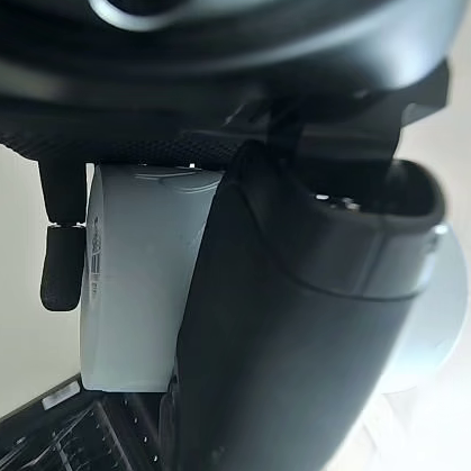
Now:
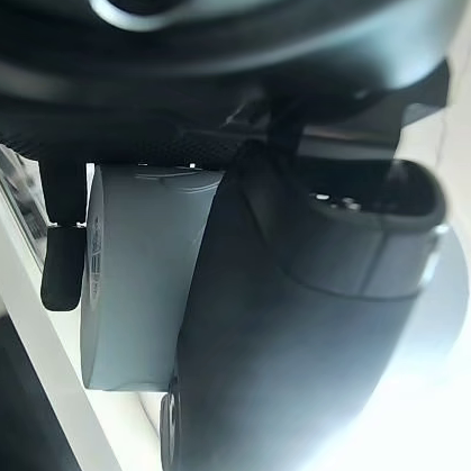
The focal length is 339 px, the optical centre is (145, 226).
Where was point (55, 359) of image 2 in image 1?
hidden
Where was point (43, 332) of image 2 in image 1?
hidden
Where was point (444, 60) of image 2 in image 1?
on the gripper
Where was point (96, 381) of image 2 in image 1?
moved
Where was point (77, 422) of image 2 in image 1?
hidden
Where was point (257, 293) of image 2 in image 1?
on the gripper
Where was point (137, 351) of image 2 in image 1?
moved
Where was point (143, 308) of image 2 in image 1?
moved
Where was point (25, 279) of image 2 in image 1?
hidden
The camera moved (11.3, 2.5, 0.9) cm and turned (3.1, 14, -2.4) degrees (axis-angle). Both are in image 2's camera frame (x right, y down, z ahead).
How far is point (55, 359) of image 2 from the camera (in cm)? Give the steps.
Same point in image 1: hidden, so can't triangulate
Depth by eye ≈ 39.2 cm
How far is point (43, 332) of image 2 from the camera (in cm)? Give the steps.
Same point in image 1: hidden, so can't triangulate
Depth by eye ≈ 39.5 cm
